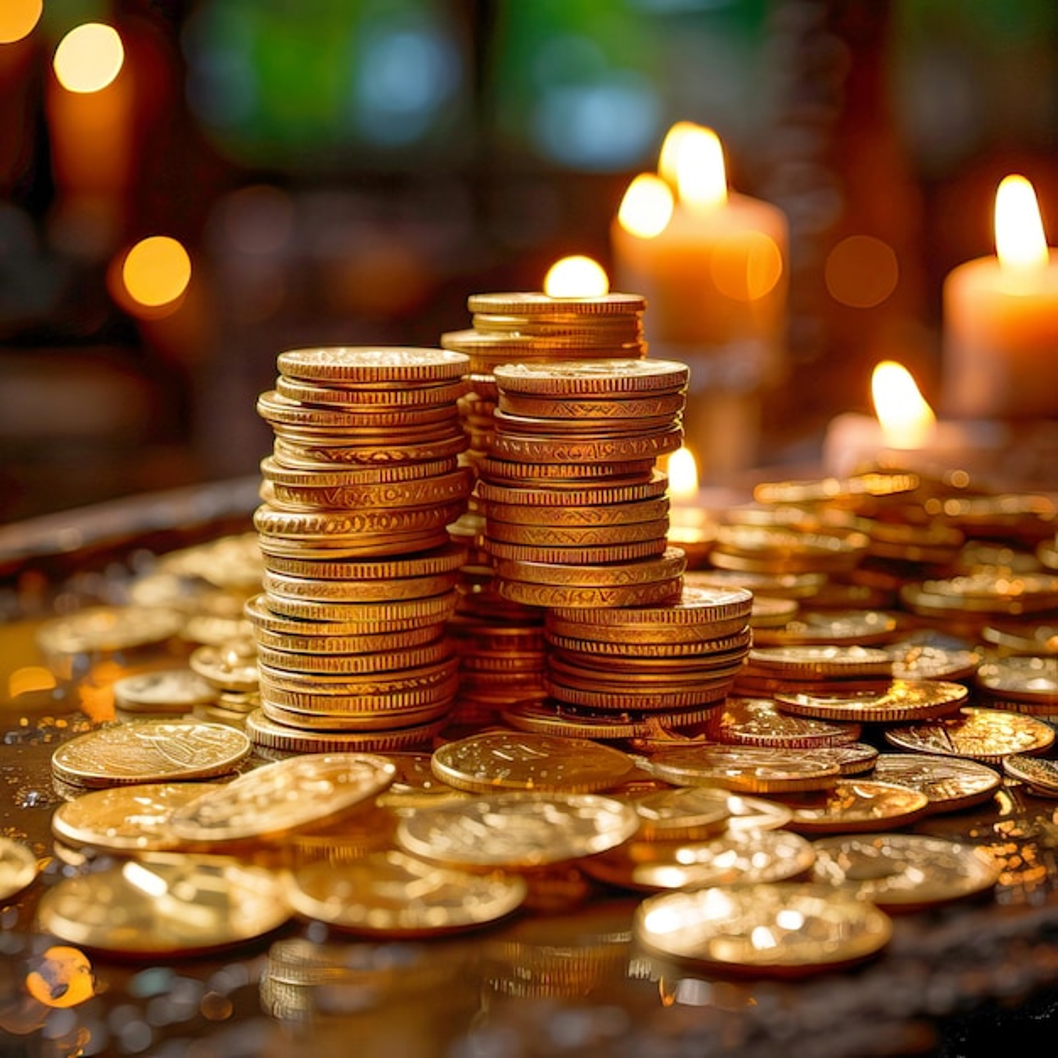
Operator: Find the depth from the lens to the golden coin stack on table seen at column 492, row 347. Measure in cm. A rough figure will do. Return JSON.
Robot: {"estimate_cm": 32}
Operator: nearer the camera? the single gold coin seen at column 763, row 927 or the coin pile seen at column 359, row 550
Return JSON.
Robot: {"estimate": "single gold coin"}
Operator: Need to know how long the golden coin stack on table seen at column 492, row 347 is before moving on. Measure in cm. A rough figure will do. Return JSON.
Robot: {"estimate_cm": 6}
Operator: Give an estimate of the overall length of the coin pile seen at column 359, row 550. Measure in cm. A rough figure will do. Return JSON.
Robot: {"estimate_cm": 5}
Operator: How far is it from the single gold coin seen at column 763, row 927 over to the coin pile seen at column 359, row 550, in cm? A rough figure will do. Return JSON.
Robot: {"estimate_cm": 7}
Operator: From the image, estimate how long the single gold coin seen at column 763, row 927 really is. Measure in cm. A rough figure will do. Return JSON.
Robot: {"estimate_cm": 3}
